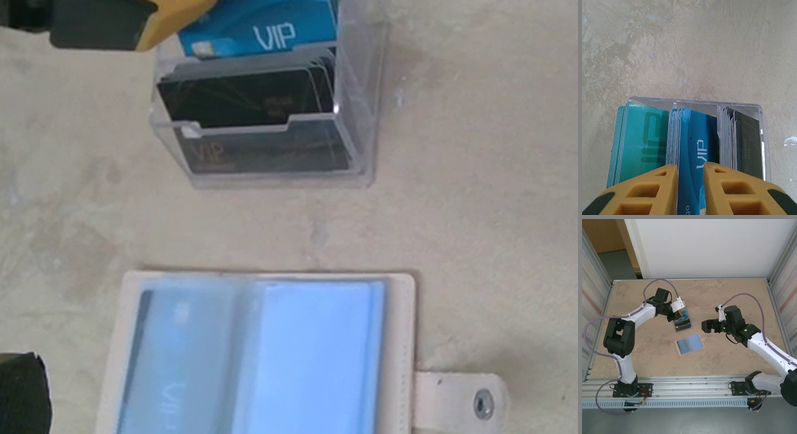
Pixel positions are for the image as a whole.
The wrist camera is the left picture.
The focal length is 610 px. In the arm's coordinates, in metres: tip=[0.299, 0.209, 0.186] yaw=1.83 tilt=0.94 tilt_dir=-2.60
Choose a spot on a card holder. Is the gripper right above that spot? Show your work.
Card holder: pixel (309, 391)
Where the gripper would land: (487, 411)
Error right in the image ~ -0.080 m
Error up in the image ~ 0.010 m
Image right, in the arm's axes = (cos(yaw), sin(yaw)) = (cos(1.83), sin(1.83)) = (-0.256, 0.967)
Image up, in the arm's axes = (-sin(yaw), cos(yaw)) = (-0.967, -0.256)
Move = error right * image right + error up * image up = -0.080 * (-0.256, 0.967) + 0.010 * (-0.967, -0.256) = (0.011, -0.080) m
New position = tip + move = (0.299, 0.209) + (0.011, -0.080) = (0.310, 0.129) m
Length of the move = sqrt(0.011**2 + (-0.080)**2) = 0.081 m
Lined up (within 0.02 m)? 0.081 >= 0.02, so no
